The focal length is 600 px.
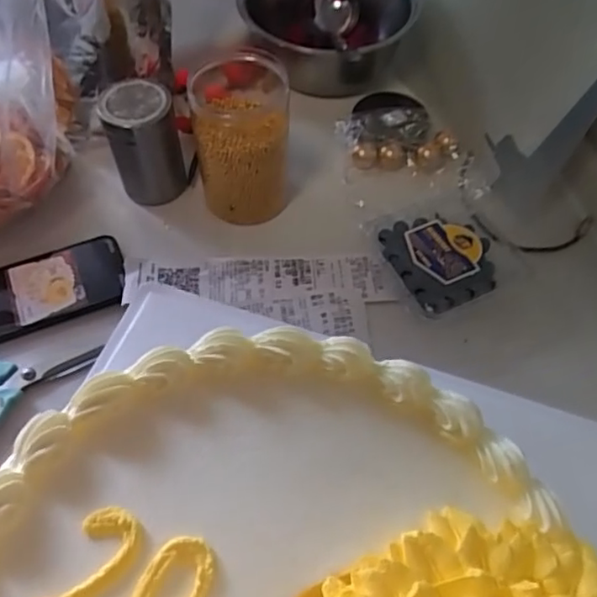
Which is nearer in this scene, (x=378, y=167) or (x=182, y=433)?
(x=182, y=433)

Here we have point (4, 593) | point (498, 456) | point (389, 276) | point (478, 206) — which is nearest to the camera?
point (4, 593)

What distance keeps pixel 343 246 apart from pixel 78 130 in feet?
0.982

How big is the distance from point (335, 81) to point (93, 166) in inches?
11.03

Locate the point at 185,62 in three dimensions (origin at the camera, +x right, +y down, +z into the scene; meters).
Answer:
(-0.122, -0.255, 0.647)

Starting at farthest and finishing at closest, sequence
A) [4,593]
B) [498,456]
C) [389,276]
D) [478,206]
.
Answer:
[478,206]
[389,276]
[498,456]
[4,593]

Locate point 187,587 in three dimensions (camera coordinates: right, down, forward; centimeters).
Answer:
(-3.6, 9.4, 19.4)

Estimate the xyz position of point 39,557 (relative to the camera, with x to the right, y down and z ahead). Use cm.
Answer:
(-8.7, 8.7, 20.0)

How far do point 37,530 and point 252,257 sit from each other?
1.223 ft

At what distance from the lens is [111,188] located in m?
0.665

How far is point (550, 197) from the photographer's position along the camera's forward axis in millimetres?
588

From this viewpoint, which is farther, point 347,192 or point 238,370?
point 347,192

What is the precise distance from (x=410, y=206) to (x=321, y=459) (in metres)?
0.389

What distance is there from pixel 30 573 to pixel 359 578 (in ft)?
0.356

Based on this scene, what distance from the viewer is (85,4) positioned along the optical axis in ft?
1.724

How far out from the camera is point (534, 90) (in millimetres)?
942

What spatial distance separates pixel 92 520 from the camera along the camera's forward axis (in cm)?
20.5

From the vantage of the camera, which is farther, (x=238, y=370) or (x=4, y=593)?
(x=238, y=370)

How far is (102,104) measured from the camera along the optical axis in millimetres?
518

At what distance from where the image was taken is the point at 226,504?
0.213m

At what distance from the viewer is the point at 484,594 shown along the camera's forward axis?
19.3cm

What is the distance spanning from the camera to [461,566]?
0.649ft

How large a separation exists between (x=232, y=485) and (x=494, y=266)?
401mm
